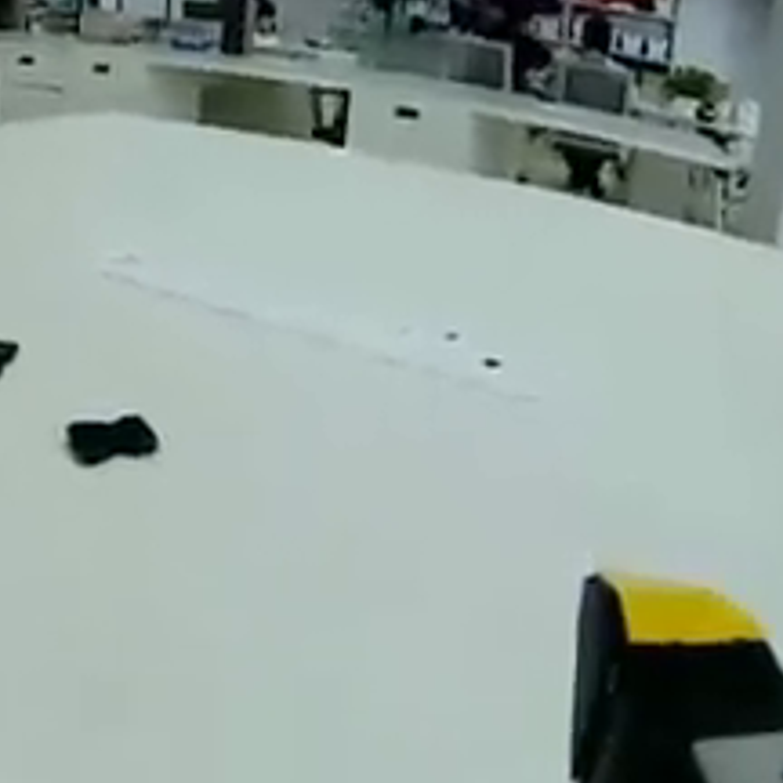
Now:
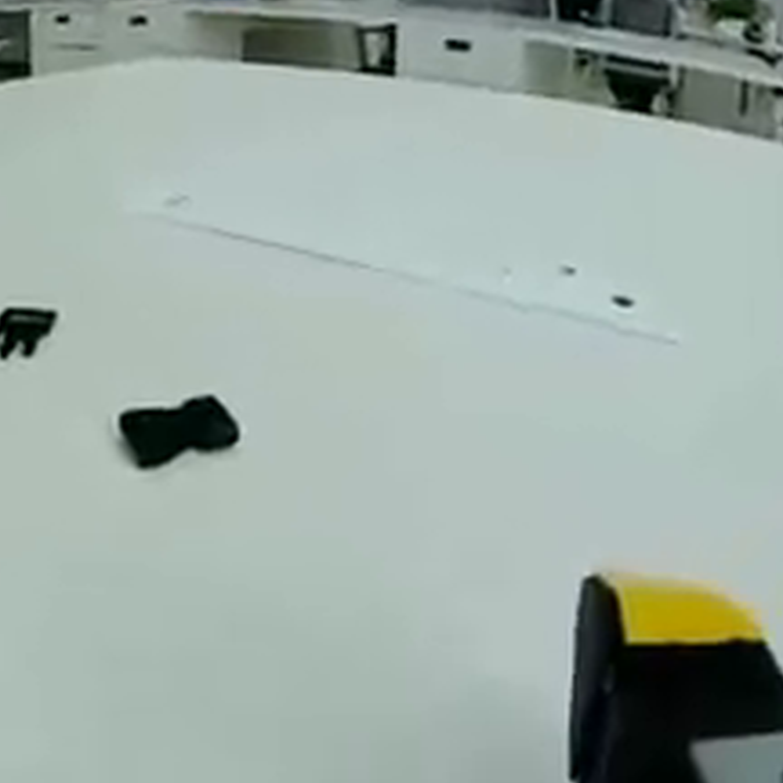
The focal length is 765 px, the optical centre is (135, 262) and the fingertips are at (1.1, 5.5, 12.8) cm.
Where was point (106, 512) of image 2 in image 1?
[56, 524]
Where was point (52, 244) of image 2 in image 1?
[13, 283]
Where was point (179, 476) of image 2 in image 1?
[117, 483]
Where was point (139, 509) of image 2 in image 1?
[85, 521]
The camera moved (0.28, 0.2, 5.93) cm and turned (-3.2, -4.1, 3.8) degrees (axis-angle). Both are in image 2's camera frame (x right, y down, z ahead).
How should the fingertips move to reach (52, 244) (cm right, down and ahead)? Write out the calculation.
Same point in image 1: (13, 283)
Lens distortion: too large to triangulate
Estimated depth ≈ 36.8 cm
Right of the camera = (x - centre x) · depth / focal length = (52 - 135) · 36.8 / 765 = -4.0 cm
Down from the camera = (y - centre y) · depth / focal length = (244 - 262) · 36.8 / 765 = -0.9 cm
From the fingertips = (right, down, depth) - fingertips = (-4.0, -0.9, 36.8) - (1.1, 5.5, 12.8) = (-5.1, -6.4, 24.0) cm
Between the fingers? no
